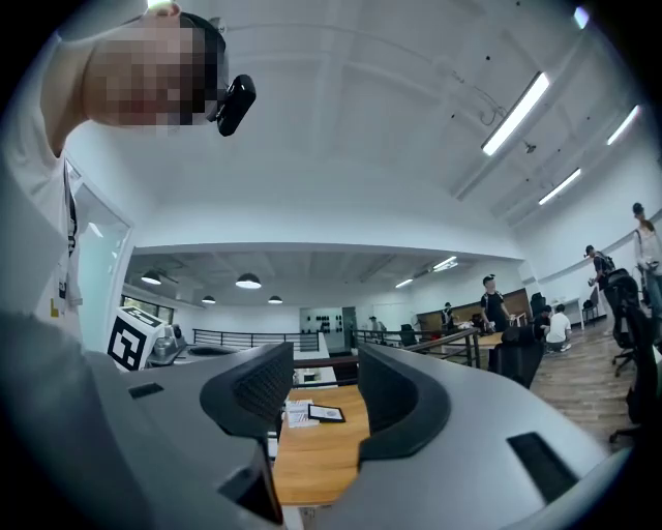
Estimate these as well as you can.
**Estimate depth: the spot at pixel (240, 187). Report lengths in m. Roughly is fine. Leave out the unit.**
1.78

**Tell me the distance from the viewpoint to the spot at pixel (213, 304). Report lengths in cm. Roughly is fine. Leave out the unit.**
600

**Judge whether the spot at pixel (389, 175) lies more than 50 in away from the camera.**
Yes

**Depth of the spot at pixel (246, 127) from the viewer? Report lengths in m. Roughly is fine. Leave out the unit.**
1.60

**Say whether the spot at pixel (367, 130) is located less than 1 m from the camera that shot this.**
No

